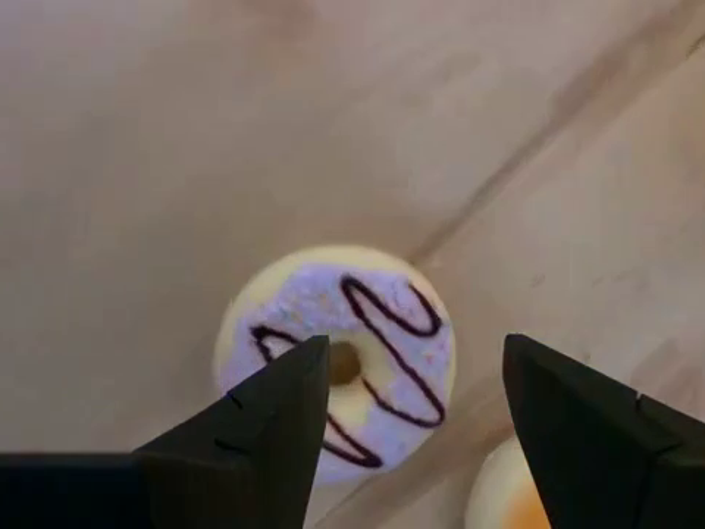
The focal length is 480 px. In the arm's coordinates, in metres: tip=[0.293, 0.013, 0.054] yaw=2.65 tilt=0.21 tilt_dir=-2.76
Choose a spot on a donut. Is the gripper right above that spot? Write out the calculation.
Donut: at (345, 293)
Spot straight below the gripper: (393, 307)
Gap right in the image ≈ -0.014 m
Gap up in the image ≈ 0.005 m
Image right, in the arm's axes = (cos(yaw), sin(yaw)) = (cos(2.65), sin(2.65)) = (-0.882, 0.472)
Image up, in the arm's axes = (-sin(yaw), cos(yaw)) = (-0.472, -0.882)
Move = gap right × image right + gap up × image up = -0.014 × (-0.882, 0.472) + 0.005 × (-0.472, -0.882) = (0.010, -0.011) m
New position = tip + move = (0.293, 0.013) + (0.010, -0.011) = (0.303, 0.002) m
Length of the move = √(0.010² + (-0.011)²) = 0.015 m
Lined up (within 0.02 m)? 0.015 < 0.02, so yes
